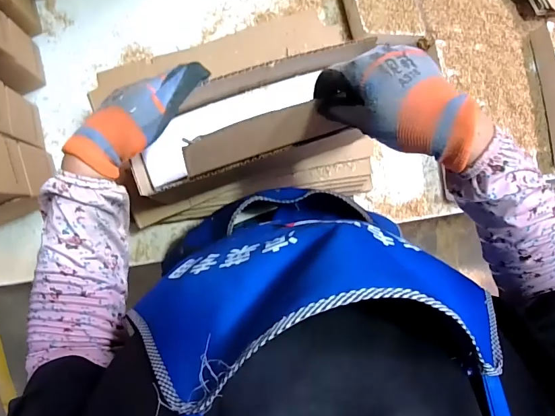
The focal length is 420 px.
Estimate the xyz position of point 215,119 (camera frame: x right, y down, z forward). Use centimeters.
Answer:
(-6.8, -10.1, 45.9)

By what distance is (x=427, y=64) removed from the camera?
296 mm

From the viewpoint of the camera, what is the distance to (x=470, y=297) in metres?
0.282

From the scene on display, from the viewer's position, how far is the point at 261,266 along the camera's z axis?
277 mm

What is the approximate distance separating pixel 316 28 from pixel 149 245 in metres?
0.446

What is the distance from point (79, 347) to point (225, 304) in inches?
6.36

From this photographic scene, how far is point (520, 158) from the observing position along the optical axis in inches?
10.77

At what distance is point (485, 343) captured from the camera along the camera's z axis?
0.237 meters

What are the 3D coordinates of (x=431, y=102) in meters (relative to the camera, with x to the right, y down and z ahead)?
(0.110, -0.075, 0.273)

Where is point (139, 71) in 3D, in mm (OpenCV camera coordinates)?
(-196, -203, 558)

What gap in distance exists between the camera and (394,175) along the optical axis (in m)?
0.718

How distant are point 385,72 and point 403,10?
1.579 ft

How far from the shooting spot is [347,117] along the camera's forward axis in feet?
1.062

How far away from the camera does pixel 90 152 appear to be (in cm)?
31.2

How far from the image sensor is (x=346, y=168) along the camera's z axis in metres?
0.615
